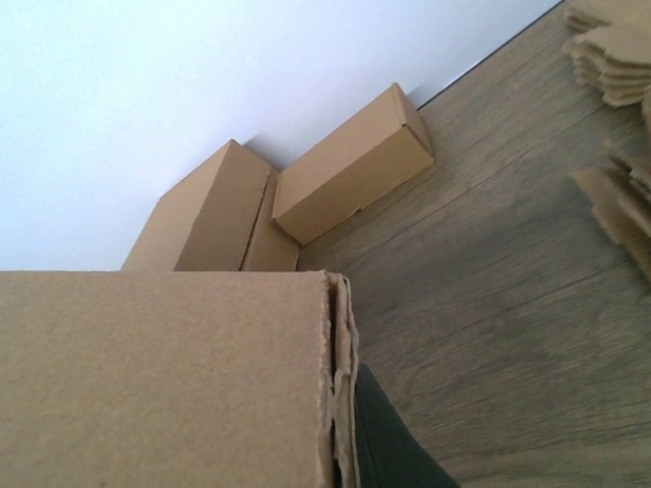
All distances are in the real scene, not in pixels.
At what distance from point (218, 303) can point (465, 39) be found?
470 millimetres

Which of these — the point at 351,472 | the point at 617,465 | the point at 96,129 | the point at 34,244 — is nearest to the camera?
the point at 351,472

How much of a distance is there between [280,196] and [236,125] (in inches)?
4.69

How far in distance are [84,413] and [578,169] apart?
0.31 metres

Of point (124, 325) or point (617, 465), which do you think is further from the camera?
point (617, 465)

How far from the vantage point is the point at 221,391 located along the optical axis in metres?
0.06

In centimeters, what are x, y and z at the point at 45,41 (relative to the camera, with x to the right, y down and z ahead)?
(-31.0, -22.6, 43.7)

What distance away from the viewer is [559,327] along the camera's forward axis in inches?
8.96

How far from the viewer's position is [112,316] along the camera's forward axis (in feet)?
0.26

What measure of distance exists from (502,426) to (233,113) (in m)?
0.44

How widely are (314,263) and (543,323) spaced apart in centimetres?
25.0

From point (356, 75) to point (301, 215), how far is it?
17.9 cm

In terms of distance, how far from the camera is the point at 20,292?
0.286 feet

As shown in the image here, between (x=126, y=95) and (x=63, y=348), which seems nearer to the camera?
(x=63, y=348)

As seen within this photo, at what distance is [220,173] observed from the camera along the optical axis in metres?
0.45

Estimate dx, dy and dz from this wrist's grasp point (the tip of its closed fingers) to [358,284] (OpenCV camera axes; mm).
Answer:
(31, 3, 275)

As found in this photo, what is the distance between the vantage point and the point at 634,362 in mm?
195

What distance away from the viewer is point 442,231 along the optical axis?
0.33m

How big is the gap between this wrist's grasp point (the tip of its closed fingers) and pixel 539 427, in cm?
17.1

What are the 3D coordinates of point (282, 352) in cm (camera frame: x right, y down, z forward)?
(-0.7, 1.9, 6.9)

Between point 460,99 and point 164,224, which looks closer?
point 460,99

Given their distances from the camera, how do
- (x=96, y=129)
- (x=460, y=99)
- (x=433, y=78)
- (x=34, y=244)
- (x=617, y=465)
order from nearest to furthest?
(x=617, y=465) < (x=460, y=99) < (x=433, y=78) < (x=96, y=129) < (x=34, y=244)

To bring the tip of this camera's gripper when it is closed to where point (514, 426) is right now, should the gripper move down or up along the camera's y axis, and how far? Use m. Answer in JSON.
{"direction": "down", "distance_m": 0.066}

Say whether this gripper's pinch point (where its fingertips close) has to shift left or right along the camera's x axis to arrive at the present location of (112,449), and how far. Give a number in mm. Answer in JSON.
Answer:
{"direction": "left", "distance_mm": 33}

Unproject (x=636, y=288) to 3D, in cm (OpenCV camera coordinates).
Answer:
(16.9, 2.4, 21.2)

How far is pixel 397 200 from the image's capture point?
0.40 meters

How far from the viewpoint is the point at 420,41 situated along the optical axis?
0.44 metres
